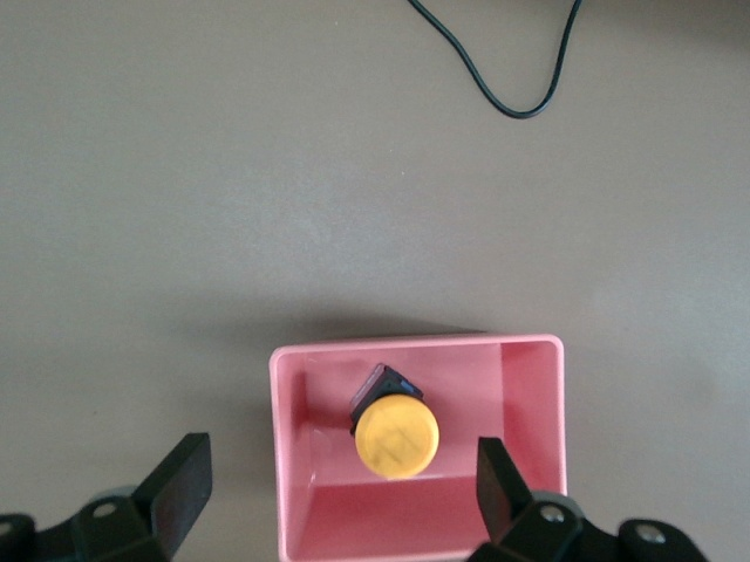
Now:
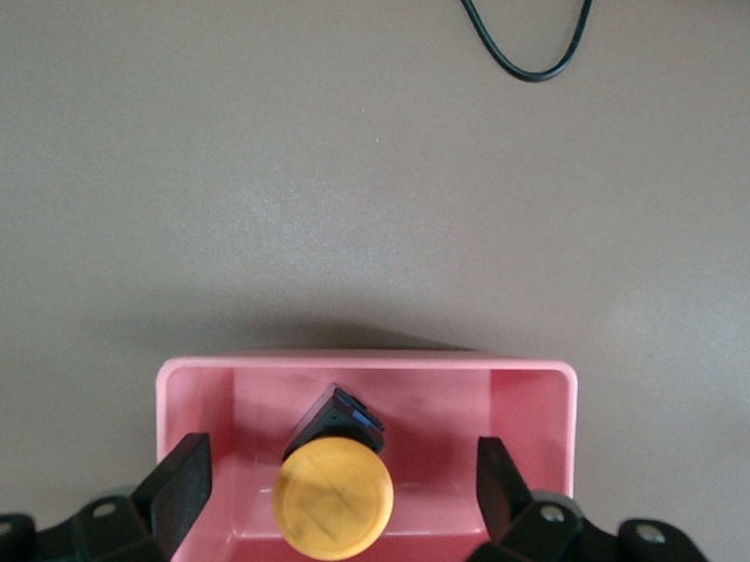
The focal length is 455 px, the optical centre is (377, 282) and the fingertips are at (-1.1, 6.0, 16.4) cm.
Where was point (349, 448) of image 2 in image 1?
[406, 401]
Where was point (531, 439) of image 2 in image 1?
[533, 397]
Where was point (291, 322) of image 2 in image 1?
[345, 318]
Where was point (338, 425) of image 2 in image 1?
[391, 391]
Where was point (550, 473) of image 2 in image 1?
[547, 426]
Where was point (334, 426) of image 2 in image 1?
[389, 391]
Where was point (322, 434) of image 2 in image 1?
[385, 395]
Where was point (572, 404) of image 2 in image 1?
[561, 367]
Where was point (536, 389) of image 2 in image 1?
[534, 357]
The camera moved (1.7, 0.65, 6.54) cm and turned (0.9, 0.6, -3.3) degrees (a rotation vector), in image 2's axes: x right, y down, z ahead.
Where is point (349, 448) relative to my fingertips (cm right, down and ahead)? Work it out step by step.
In image 1: (406, 401)
Lens distortion: small
With the camera's turn undone = (406, 401) rotated by (-0.9, -0.6, 3.3) degrees = (394, 410)
Shift in x = 394 - 349 = 45 px
Pixels from centre = 394 - 377 = 17 px
Depth = (focal length × move right - pixels from centre × move ahead) / shift = (455 × 1.7 - 17 × 6.54) / 45 = (773.5 - 111.18) / 45 = 662.32 / 45 = 14.7 cm
Right of the camera = (x - centre x) × depth / focal length = (349 - 377) × 14.7 / 455 = -0.9 cm
Down from the camera = (y - centre y) × depth / focal length = (448 - 282) × 14.7 / 455 = 5.4 cm
Offset = (right, down, depth) - fingertips = (-0.9, 5.4, 14.7) - (-1.1, 6.0, 16.4) = (0.2, -0.6, -1.7) cm
If I closed now, would that point be between the fingertips? yes
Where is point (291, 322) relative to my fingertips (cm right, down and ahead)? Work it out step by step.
In image 1: (345, 318)
Lens distortion: small
With the camera's turn undone = (345, 318) rotated by (-0.9, -0.6, 3.3) degrees = (338, 323)
Shift in x = 338 - 291 = 47 px
Pixels from centre = 338 - 377 = -39 px
Depth = (focal length × move right - pixels from centre × move ahead) / shift = (455 × 1.7 - (-39) × 6.54) / 47 = (773.5 - (-255.06)) / 47 = 1028.56 / 47 = 21.9 cm
Right of the camera = (x - centre x) × depth / focal length = (291 - 377) × 21.9 / 455 = -4.1 cm
Down from the camera = (y - centre y) × depth / focal length = (322 - 282) × 21.9 / 455 = 1.9 cm
Offset = (right, down, depth) - fingertips = (-4.1, 1.9, 21.9) - (-1.1, 6.0, 16.4) = (-3.0, -4.1, 5.5) cm
If I closed now, would that point be between the fingertips? no
